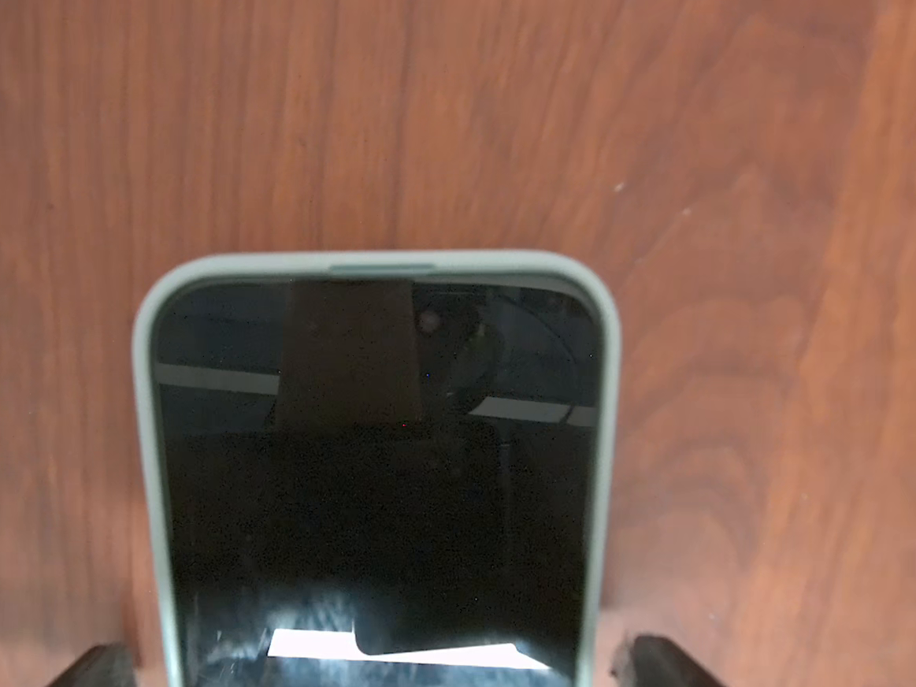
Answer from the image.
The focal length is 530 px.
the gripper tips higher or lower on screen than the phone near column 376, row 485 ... lower
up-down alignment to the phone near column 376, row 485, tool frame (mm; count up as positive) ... 27
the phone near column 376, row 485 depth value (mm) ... 94
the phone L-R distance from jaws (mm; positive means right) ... -2
